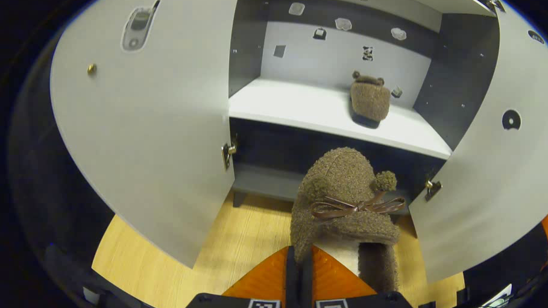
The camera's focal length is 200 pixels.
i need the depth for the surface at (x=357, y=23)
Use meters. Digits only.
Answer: 0.358
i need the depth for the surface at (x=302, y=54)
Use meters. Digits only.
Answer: 0.467
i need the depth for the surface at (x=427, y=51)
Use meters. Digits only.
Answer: 0.344
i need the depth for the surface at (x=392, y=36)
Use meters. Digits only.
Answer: 0.355
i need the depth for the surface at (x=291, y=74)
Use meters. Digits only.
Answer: 0.520
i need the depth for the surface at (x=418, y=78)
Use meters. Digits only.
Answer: 0.412
